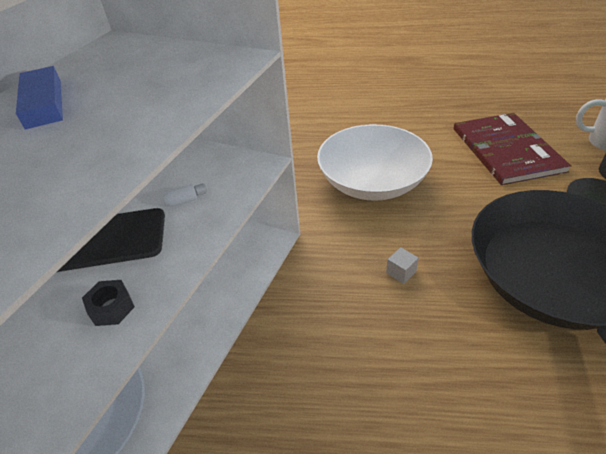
Tell me the distance between the camera and the nut at pixel (105, 295). Use centimeters. Number only. 44.2
Tell me how far it is between the block at pixel (39, 97) and the nut at pixel (105, 295). Use centimeters. Number only. 19.5
Which has more distance from the camera: the mug at pixel (599, 126) or the block at pixel (39, 97)? mug
The spot at pixel (213, 145) — depth? Use centimeters. Number only. 63.4
In this image, which is closer: the spot at pixel (37, 418) or the spot at pixel (360, 340)? spot at pixel (37, 418)
